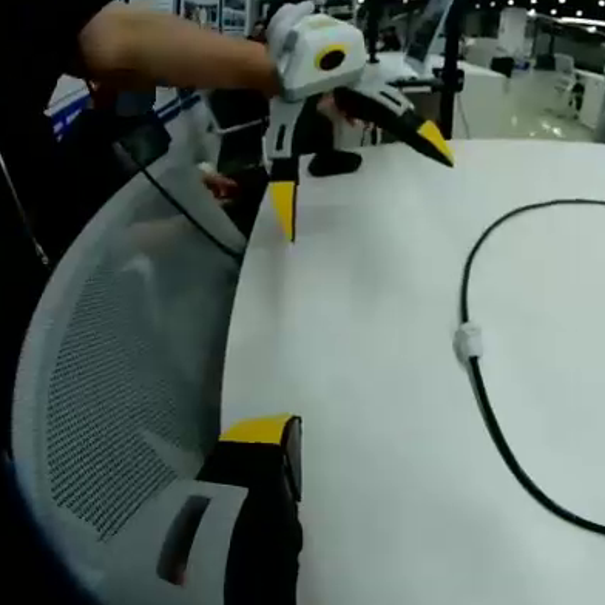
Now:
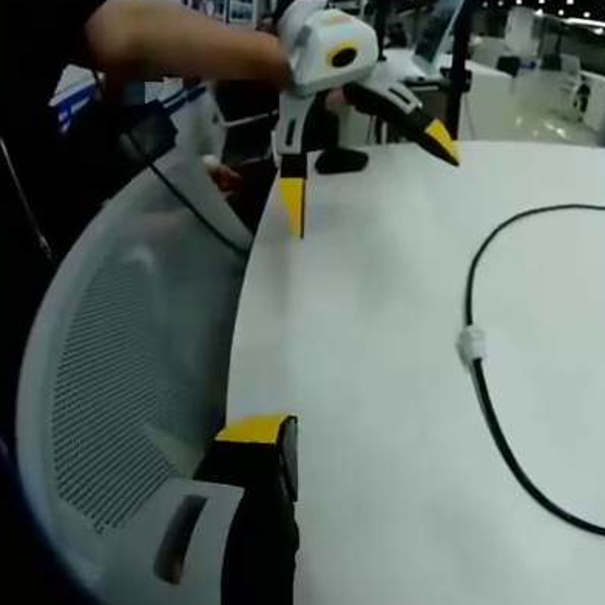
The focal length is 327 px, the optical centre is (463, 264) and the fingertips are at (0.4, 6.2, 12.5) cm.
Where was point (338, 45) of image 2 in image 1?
[326, 48]
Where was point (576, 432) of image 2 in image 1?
[580, 427]
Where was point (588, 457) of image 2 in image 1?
[593, 452]
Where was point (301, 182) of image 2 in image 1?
[292, 186]
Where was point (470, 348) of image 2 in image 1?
[466, 346]
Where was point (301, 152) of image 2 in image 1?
[292, 156]
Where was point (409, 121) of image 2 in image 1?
[401, 123]
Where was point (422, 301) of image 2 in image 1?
[416, 299]
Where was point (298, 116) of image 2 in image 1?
[288, 121]
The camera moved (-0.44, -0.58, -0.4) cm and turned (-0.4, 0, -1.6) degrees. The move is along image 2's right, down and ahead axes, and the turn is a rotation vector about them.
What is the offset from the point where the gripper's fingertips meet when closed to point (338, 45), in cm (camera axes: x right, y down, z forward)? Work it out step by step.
Same point in image 1: (326, 48)
Lens distortion: too large to triangulate
Depth ≈ 20.0 cm
Right of the camera ≈ -9.8 cm
Down from the camera ≈ -17.2 cm
From the fingertips = (right, down, depth) - fingertips = (-9.8, -17.2, 20.0) - (0.4, 6.2, 12.5) = (-10.2, -23.4, 7.5) cm
Is that point where the fingertips would close? no
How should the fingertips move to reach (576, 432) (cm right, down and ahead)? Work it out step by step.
Same point in image 1: (580, 427)
Lens distortion: too large to triangulate
Depth ≈ 23.8 cm
Right of the camera ≈ 9.5 cm
Down from the camera ≈ 14.2 cm
From the fingertips = (right, down, depth) - fingertips = (9.5, 14.2, 23.8) - (0.4, 6.2, 12.5) = (9.1, 8.0, 11.3) cm
Is that point where the fingertips would close? no
